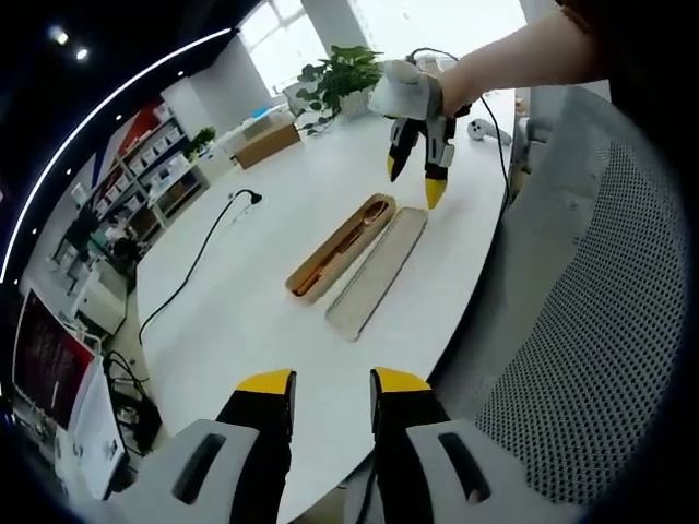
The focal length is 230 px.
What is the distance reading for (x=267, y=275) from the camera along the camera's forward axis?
0.408 meters

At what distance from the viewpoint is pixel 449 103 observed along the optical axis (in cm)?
21.4

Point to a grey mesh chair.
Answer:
(591, 328)

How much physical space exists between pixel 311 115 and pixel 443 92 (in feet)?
2.658

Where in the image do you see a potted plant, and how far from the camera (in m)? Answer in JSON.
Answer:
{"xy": [344, 71], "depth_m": 0.706}

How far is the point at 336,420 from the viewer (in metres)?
0.217

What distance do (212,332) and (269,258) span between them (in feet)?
0.599

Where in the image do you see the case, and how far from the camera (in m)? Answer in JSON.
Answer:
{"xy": [328, 260], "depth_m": 0.363}

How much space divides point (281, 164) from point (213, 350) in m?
0.679

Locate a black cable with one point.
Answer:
[204, 245]

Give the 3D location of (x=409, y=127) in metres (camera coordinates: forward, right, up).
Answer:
(0.287, 0.101, 0.201)

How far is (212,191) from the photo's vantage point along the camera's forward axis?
0.929 m

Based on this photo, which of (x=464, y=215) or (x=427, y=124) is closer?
(x=427, y=124)

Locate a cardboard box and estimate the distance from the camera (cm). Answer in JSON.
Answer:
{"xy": [268, 142], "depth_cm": 88.0}

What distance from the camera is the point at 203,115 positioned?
378.8 centimetres

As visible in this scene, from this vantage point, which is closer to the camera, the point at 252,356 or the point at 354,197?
the point at 252,356

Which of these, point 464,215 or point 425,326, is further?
point 464,215

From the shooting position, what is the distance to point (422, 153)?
0.507m

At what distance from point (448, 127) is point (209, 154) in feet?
10.263

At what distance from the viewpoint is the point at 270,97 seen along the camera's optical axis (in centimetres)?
369.7

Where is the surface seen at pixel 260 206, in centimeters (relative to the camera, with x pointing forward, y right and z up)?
(60.0, -22.1, 15.7)

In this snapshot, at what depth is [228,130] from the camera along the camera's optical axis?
4.156m
